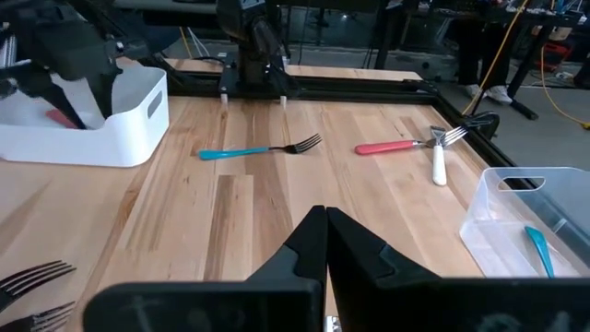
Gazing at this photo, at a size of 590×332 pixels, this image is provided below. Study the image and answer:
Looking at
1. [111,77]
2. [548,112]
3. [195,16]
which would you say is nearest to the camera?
[111,77]

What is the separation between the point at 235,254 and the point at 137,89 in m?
0.29

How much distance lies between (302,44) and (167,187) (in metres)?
3.44

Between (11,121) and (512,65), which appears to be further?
(512,65)

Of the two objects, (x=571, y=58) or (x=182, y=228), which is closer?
(x=182, y=228)

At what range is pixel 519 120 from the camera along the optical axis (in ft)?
8.71

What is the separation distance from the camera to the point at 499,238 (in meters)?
0.29

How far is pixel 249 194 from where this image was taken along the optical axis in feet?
1.20

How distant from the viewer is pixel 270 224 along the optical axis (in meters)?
0.33

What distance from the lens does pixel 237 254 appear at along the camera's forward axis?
0.30 meters

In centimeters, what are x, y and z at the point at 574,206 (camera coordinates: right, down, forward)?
(31.5, 4.6, 33.9)

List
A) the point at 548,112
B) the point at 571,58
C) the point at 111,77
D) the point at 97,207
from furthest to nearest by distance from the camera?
the point at 571,58
the point at 548,112
the point at 111,77
the point at 97,207

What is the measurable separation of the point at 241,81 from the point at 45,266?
40.3 cm

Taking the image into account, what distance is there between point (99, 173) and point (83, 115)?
0.350ft

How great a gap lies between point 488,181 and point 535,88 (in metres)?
3.99

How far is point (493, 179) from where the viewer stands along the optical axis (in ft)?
1.06

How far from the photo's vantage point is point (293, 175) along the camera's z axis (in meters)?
0.40

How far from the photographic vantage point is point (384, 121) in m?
0.54

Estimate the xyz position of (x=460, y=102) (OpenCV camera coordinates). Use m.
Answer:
(1.460, -0.575, 2.707)

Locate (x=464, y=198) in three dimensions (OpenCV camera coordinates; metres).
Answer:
(0.219, 0.044, 0.396)

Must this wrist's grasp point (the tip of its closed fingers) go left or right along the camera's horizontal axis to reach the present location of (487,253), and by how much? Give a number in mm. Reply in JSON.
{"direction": "right", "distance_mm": 184}

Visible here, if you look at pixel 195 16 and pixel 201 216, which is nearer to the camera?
pixel 201 216

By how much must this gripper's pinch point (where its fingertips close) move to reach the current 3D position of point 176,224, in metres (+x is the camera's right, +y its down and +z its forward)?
(-0.143, 0.044, 0.208)

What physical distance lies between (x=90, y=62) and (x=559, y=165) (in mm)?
2772

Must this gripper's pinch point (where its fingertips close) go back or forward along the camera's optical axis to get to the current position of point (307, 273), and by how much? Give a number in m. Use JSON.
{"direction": "back", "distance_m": 0.049}

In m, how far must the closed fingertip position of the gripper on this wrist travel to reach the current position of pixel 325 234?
0.03

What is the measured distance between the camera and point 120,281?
26.4 cm
